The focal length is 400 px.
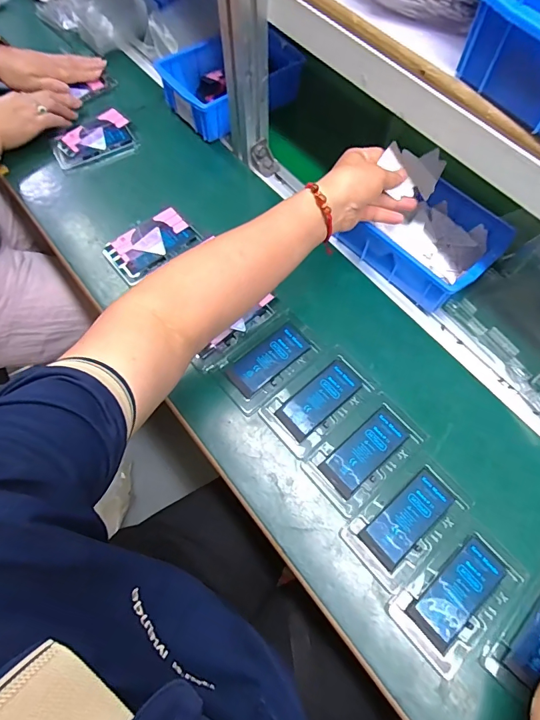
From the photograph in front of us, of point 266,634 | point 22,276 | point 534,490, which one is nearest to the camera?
point 534,490

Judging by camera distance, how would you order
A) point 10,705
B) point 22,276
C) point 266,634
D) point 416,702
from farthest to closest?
point 22,276 > point 266,634 > point 416,702 > point 10,705

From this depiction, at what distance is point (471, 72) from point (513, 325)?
0.925 ft

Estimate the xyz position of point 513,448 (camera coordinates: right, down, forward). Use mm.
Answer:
(271, 98, 450)

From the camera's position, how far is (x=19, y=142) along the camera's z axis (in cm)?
61.4

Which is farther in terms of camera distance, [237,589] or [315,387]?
[237,589]

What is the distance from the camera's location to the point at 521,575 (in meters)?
0.395

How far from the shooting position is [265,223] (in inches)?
15.45

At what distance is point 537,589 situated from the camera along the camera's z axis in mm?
390

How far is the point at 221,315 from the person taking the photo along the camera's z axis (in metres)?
0.387

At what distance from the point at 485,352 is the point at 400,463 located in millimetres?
187

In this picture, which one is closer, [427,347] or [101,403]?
[101,403]

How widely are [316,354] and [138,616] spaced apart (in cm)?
32.4

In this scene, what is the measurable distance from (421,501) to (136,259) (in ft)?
1.513

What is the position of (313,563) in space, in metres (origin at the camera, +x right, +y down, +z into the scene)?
(0.044, 0.204, 0.405)

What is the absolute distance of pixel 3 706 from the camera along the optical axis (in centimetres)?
14.3

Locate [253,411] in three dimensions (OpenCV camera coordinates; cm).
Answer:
(-1.9, 5.8, 46.1)

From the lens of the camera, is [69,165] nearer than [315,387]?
No

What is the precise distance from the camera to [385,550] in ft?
1.321

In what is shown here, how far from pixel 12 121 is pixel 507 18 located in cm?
65.0

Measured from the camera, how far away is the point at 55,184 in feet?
2.012

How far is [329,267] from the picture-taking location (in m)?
0.547

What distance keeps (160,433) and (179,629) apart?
0.864 m
